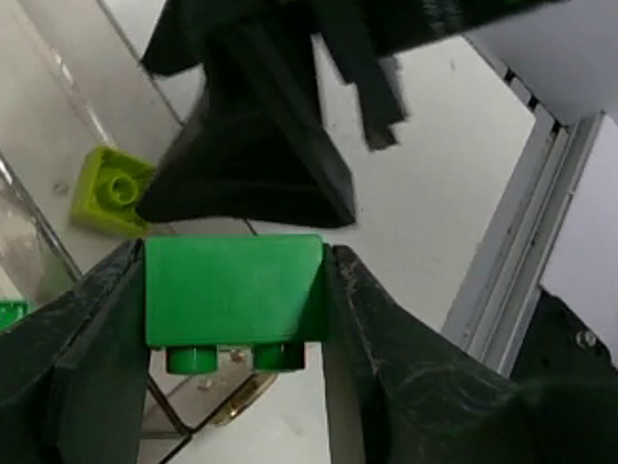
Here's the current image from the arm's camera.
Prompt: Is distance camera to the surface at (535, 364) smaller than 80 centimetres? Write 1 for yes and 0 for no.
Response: 1

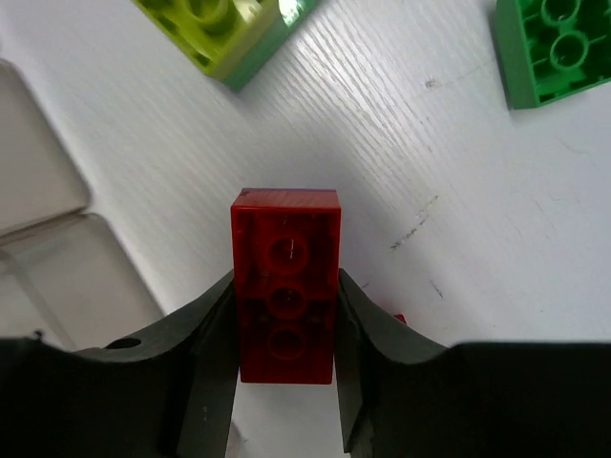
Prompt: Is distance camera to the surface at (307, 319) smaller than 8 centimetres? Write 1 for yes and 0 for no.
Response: 0

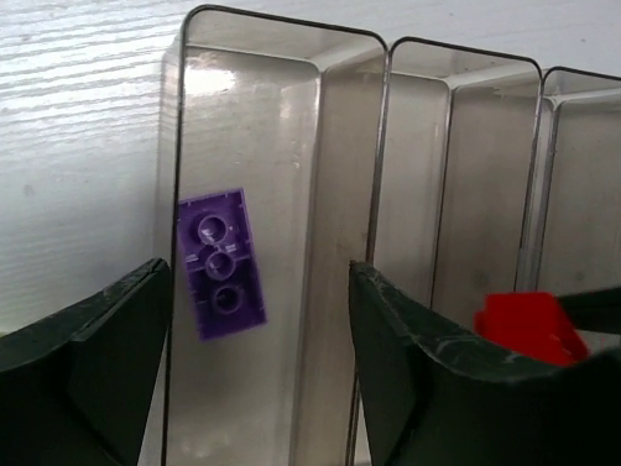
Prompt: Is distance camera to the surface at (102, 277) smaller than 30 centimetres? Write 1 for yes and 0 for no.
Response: 1

